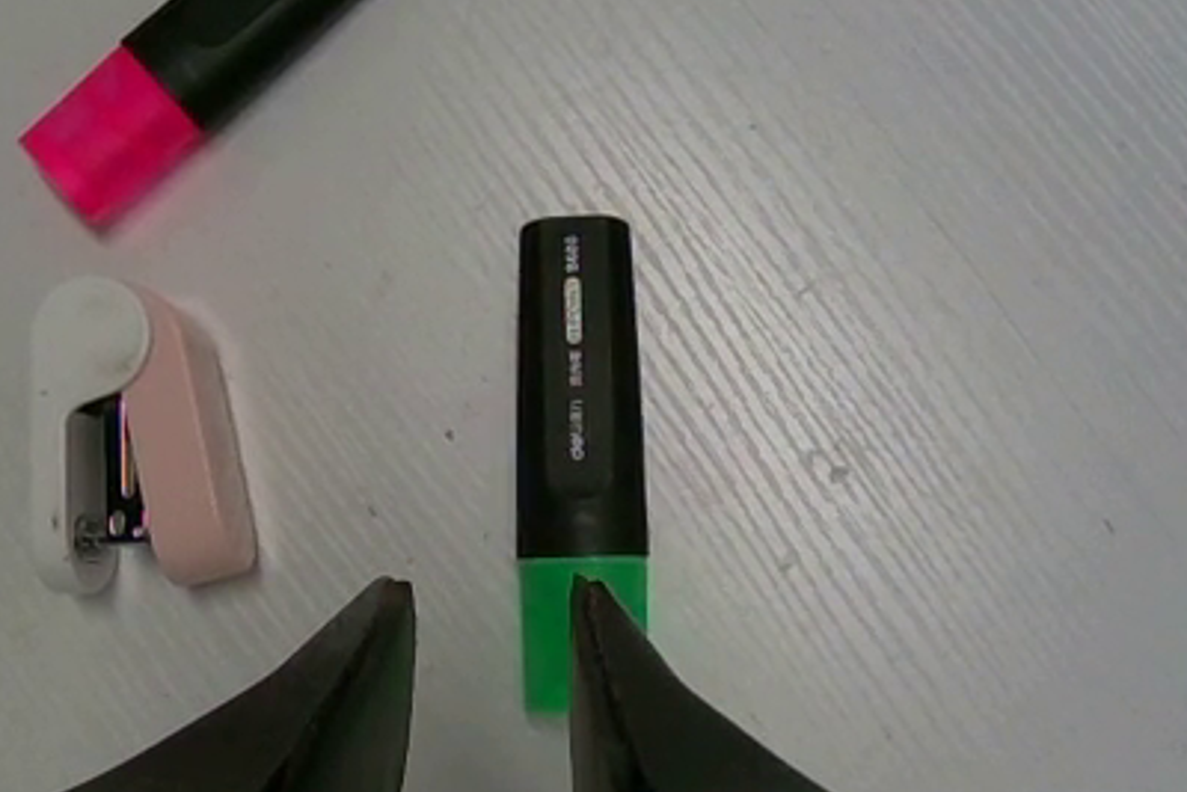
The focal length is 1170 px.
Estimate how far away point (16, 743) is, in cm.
26.1
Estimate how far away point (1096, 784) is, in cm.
24.2
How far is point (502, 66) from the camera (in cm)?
26.4
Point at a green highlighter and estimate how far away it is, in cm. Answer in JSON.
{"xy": [580, 372], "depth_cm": 24.4}
